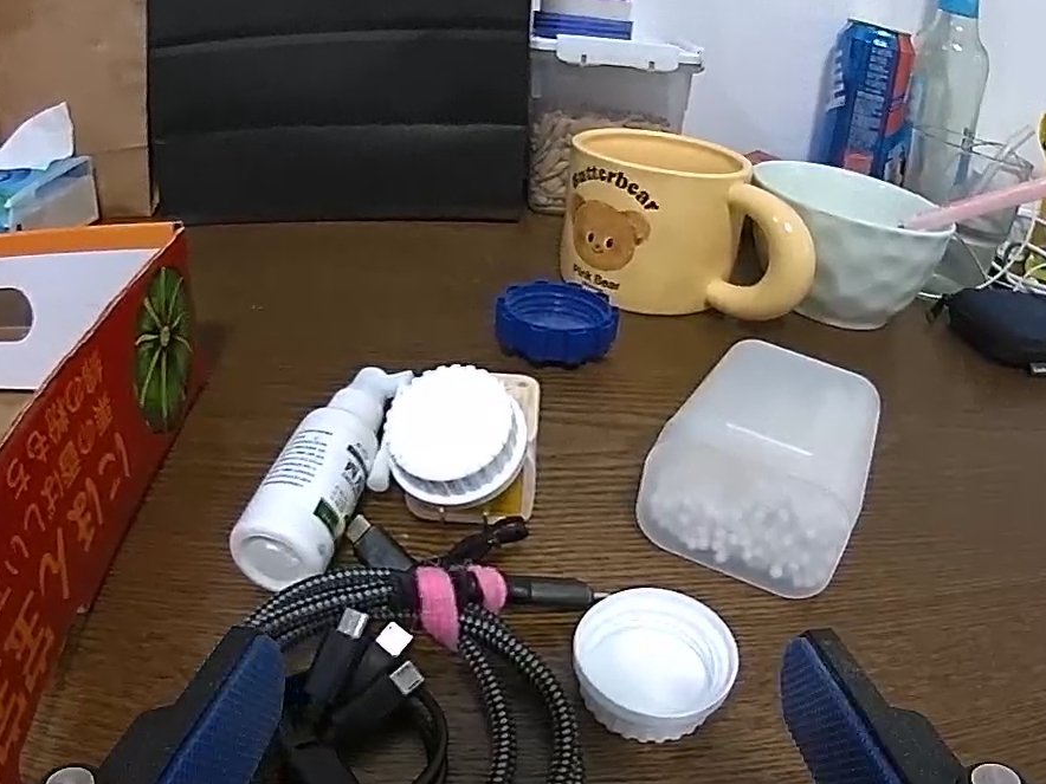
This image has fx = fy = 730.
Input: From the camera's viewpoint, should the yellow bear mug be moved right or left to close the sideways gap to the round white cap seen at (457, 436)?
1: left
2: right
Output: 1
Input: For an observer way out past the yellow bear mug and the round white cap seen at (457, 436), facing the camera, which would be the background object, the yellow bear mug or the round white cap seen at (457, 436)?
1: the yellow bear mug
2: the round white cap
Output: 2
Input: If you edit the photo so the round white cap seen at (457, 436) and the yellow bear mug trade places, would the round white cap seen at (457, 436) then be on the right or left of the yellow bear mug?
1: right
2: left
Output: 1
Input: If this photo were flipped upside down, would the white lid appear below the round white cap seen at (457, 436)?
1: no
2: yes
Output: 1
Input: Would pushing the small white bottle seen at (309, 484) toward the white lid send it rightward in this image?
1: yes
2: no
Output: 1
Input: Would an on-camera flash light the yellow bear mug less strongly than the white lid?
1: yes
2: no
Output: 1
